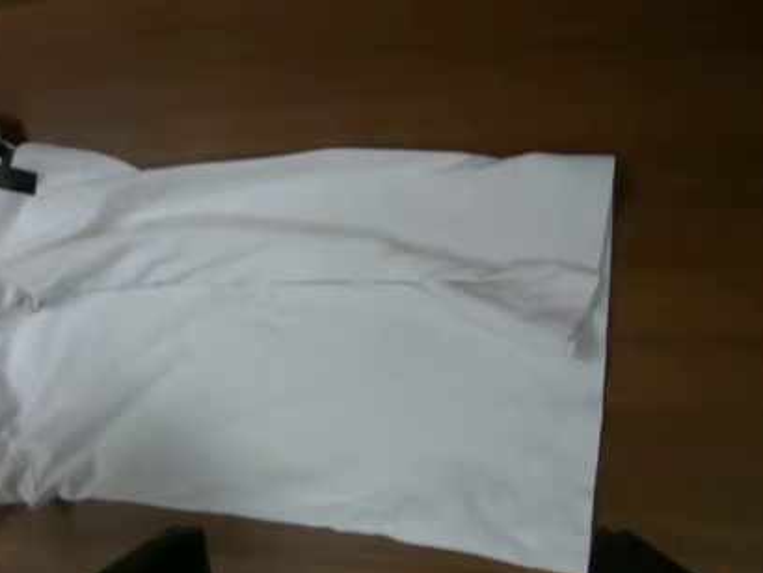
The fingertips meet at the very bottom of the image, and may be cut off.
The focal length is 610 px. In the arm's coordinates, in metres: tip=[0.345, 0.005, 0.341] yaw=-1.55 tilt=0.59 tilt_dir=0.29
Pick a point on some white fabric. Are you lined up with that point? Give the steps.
White fabric: pixel (268, 337)
Spot straight below the gripper: (485, 448)
Error right in the image ≈ -0.172 m
Error up in the image ≈ 0.085 m
Image right, in the arm's axes = (cos(yaw), sin(yaw)) = (cos(-1.55), sin(-1.55)) = (0.021, -1.000)
Image up, in the arm's axes = (-sin(yaw), cos(yaw)) = (1.000, 0.021)
Move = error right × image right + error up × image up = -0.172 × (0.021, -1.000) + 0.085 × (1.000, 0.021) = (0.081, 0.174) m
New position = tip + move = (0.345, 0.005) + (0.081, 0.174) = (0.426, 0.179) m
Distance to move = √(0.081² + 0.174²) = 0.192 m
Lined up (within 0.02 m)? 0.192 ≥ 0.02, so no
